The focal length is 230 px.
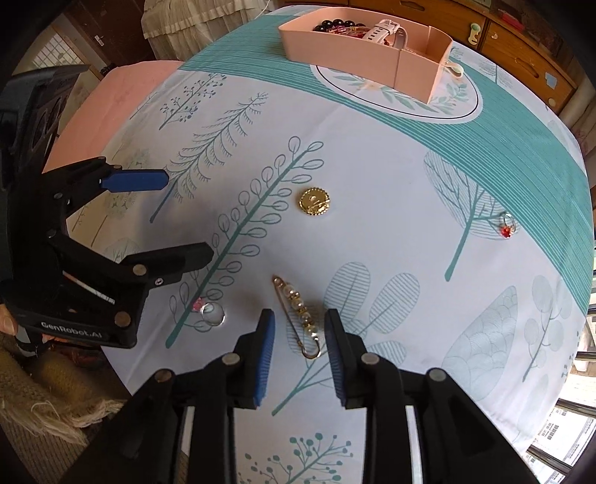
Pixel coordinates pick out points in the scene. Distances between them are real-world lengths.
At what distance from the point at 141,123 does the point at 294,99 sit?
220mm

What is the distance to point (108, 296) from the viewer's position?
0.07m

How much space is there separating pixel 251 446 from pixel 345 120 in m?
0.26

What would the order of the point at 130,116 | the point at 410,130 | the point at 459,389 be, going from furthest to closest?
the point at 130,116 > the point at 410,130 > the point at 459,389

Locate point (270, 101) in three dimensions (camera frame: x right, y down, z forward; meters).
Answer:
(-0.027, -0.146, 0.178)

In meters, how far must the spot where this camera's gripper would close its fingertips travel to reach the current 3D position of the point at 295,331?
0.009

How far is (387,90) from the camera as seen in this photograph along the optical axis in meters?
0.16

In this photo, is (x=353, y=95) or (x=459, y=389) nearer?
(x=459, y=389)

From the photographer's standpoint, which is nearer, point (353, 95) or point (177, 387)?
point (177, 387)

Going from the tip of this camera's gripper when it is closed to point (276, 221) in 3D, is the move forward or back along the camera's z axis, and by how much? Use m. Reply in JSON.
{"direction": "forward", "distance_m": 0.019}

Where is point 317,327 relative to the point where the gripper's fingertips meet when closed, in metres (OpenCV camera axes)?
(0.010, 0.005, 0.001)

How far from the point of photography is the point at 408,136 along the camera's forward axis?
5.83 inches

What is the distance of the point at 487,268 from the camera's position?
11.8 cm

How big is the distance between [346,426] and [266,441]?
56 millimetres

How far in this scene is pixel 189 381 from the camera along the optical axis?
6.5 centimetres

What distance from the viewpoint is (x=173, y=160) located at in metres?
0.18

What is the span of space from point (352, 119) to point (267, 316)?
0.16 meters

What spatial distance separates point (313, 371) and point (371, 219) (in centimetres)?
10.1

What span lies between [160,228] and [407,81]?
10.08 inches

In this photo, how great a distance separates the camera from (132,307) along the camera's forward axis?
0.255 ft

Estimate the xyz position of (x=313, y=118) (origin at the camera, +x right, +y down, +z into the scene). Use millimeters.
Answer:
(12, -115, 165)

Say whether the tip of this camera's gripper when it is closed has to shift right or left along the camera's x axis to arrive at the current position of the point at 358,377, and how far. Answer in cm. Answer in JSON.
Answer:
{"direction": "right", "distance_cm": 2.0}

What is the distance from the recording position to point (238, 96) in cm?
18.8

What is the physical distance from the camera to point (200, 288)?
0.15m

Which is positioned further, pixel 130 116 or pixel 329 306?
pixel 130 116

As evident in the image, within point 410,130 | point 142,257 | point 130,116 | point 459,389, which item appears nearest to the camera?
point 459,389

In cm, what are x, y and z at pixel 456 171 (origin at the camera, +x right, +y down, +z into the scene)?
(12.2, -6.6, 13.6)
